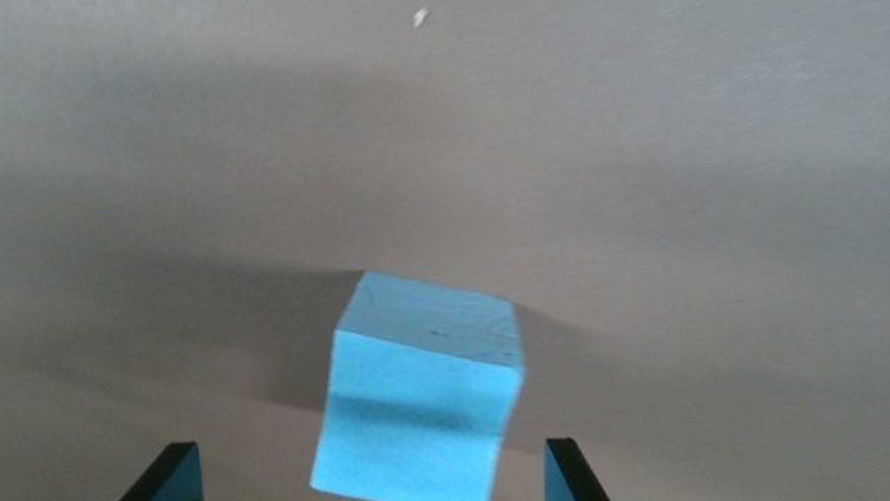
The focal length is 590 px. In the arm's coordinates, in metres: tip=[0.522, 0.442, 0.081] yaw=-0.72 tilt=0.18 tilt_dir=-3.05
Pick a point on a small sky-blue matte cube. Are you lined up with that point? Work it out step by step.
Small sky-blue matte cube: pixel (420, 397)
Going straight down, the gripper lands at: (384, 416)
Error right in the image ≈ 0.011 m
Error up in the image ≈ 0.007 m
Image right, in the arm's axes = (cos(yaw), sin(yaw)) = (cos(-0.72), sin(-0.72)) = (0.752, -0.659)
Image up, in the arm's axes = (-sin(yaw), cos(yaw)) = (0.659, 0.752)
Move = error right * image right + error up * image up = 0.011 * (0.752, -0.659) + 0.007 * (0.659, 0.752) = (0.013, -0.002) m
Target = tip + move = (0.522, 0.442) + (0.013, -0.002) = (0.535, 0.440) m
Distance to move = sqrt(0.013^2 + (-0.002)^2) = 0.013 m
Lined up (within 0.02 m)? 0.013 < 0.02, so yes
